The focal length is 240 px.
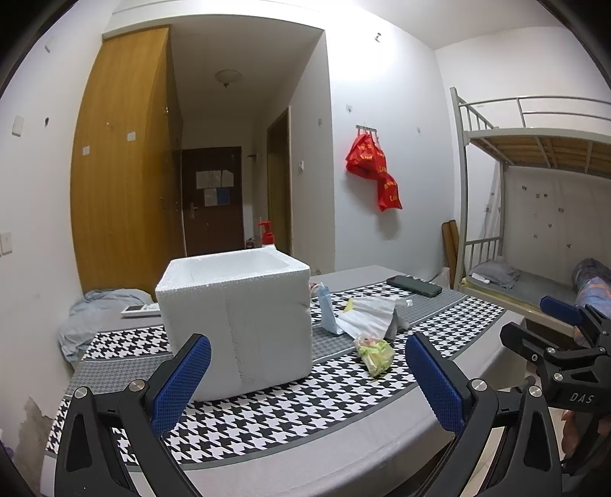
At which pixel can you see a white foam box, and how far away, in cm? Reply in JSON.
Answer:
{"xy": [236, 325], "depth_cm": 24.7}

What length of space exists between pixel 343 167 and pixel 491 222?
1666mm

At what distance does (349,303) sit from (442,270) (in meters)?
2.059

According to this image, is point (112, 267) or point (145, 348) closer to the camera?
point (145, 348)

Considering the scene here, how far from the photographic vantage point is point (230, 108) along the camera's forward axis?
2.933 meters

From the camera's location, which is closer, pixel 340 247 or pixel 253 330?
pixel 253 330

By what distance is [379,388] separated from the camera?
27.8 centimetres

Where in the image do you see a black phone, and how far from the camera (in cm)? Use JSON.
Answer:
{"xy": [414, 286], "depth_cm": 61.1}

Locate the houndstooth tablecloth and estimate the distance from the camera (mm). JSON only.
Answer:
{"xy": [267, 416], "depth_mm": 238}

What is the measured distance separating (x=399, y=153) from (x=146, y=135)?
194.2 centimetres

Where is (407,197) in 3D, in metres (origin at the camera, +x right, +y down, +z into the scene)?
(0.876, -0.596, 1.866)

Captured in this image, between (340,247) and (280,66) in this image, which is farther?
(280,66)

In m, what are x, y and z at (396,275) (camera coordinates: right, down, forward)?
(0.283, 0.031, 0.707)

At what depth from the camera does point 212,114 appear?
9.897 feet

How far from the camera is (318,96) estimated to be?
1.527 meters

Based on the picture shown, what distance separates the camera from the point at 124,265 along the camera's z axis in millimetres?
1172

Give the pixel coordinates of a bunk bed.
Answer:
(540, 287)

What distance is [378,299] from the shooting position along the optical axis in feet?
1.382

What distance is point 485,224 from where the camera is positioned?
6.238 feet

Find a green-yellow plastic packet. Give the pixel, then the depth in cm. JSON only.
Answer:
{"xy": [374, 353], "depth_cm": 31.4}

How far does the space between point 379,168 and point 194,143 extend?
322.5cm

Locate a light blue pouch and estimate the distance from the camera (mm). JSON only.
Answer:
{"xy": [328, 314], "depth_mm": 419}

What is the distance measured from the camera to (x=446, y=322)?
16.77 inches
